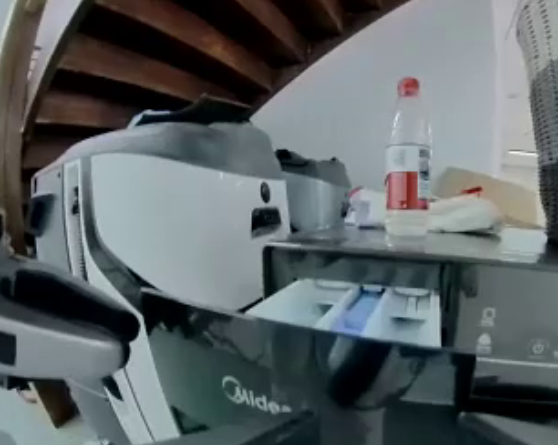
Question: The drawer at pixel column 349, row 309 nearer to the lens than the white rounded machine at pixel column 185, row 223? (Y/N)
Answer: Y.

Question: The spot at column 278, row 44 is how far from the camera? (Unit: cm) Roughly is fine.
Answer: 155 cm.

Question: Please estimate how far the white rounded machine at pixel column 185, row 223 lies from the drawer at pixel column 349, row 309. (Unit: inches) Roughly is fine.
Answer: 16 in.

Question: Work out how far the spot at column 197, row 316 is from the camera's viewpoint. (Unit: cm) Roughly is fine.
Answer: 13 cm.

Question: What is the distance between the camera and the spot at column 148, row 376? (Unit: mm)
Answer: 545 mm.

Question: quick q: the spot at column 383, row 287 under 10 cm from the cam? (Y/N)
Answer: N.

